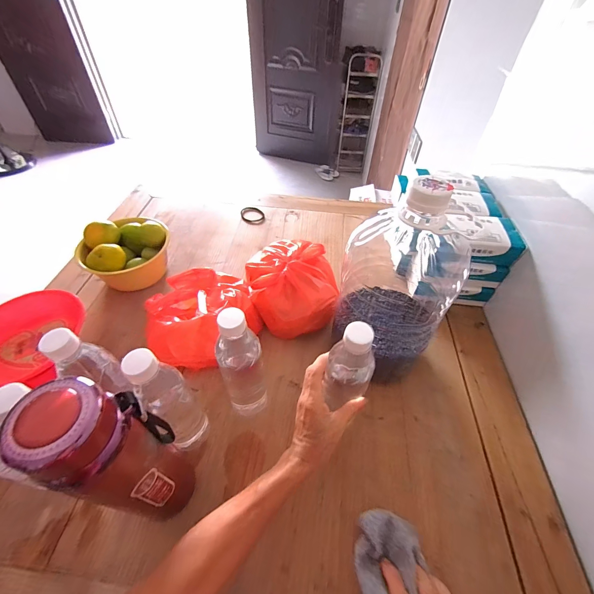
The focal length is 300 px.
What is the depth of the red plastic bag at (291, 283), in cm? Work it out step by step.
Edge pixels: (276, 241), (307, 334)
Actual size ≈ 20.0 cm
Size in the image = √((307 − 276)² + (334 − 241)²) = 98 px
Distance from the camera = focal length × actual size ÷ size in the image = 300 × 20.0 ÷ 98 = 61.2 cm
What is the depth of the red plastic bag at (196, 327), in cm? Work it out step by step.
Edge pixels: (146, 320), (262, 321)
Actual size ≈ 22.4 cm
Size in the image = √((262 − 146)² + (321 − 320)²) = 116 px
Distance from the camera = focal length × actual size ÷ size in the image = 300 × 22.4 ÷ 116 = 57.9 cm
